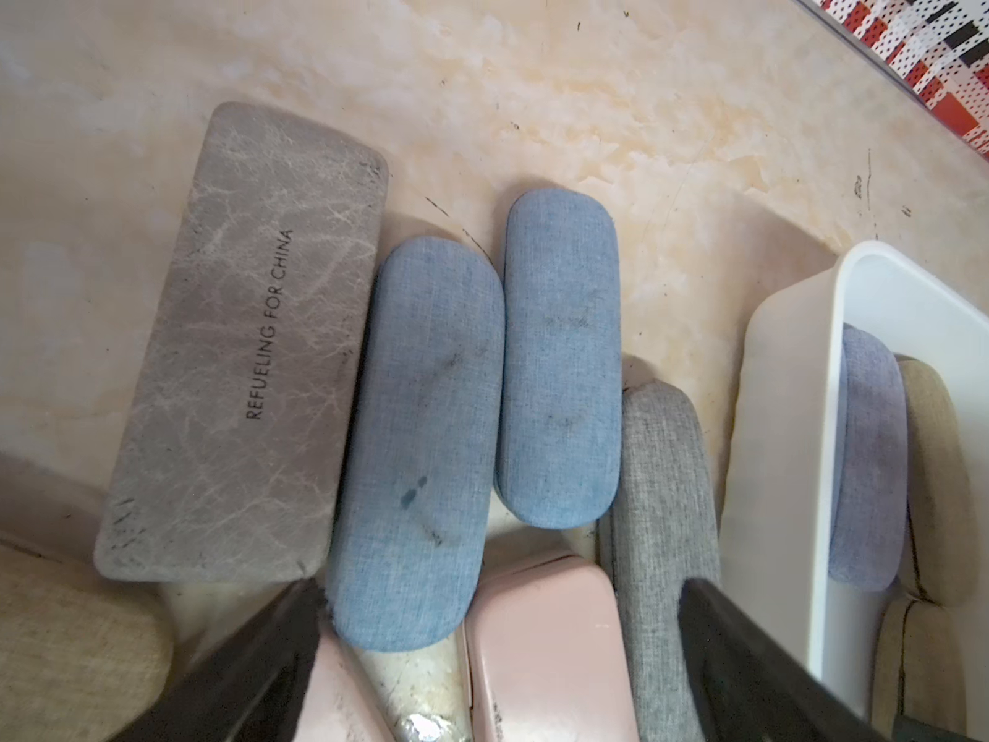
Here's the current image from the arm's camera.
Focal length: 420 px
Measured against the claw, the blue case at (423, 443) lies left.
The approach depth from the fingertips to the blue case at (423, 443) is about 6.9 cm.
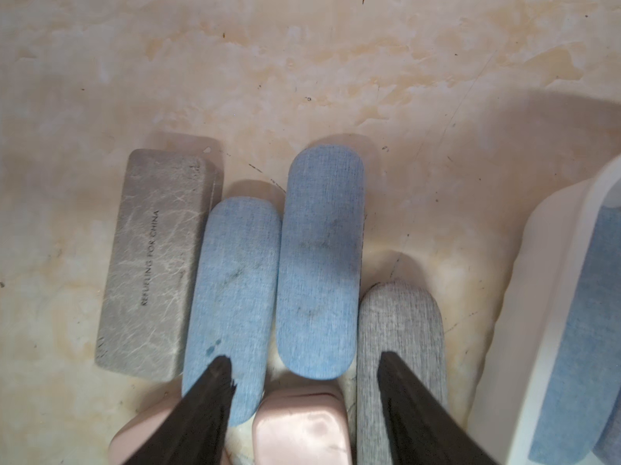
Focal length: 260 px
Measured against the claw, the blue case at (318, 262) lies right.
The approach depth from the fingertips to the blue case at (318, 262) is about 9.3 cm.
